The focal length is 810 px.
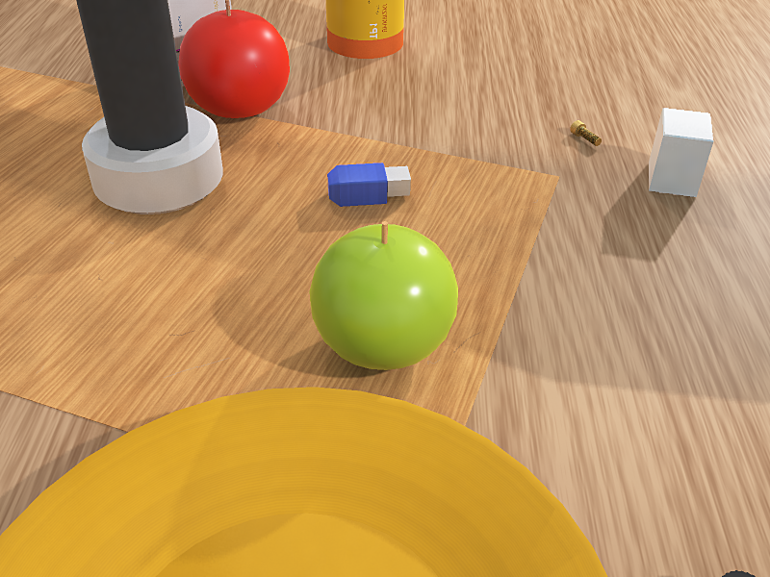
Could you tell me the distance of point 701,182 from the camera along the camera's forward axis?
50.1 cm

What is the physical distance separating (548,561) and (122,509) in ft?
0.51

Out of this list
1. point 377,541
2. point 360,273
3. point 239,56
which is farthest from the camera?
point 239,56

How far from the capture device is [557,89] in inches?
23.42

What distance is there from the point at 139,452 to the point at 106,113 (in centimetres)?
22.1

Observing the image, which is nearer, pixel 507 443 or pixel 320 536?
pixel 320 536

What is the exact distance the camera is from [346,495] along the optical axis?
12.36 inches

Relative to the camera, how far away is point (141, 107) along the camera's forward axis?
43.8cm

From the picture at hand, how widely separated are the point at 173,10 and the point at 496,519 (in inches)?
16.64

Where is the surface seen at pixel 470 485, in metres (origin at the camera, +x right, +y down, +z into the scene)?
(0.032, 0.075, 0.306)

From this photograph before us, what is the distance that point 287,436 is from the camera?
324 millimetres

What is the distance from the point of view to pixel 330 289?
343 millimetres

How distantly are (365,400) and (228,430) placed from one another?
0.183 feet

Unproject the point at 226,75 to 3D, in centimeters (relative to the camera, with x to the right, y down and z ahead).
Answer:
(-10.0, -13.5, 51.1)

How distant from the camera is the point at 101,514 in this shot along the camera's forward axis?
0.970 feet

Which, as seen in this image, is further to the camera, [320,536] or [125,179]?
[125,179]

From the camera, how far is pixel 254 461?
319 millimetres
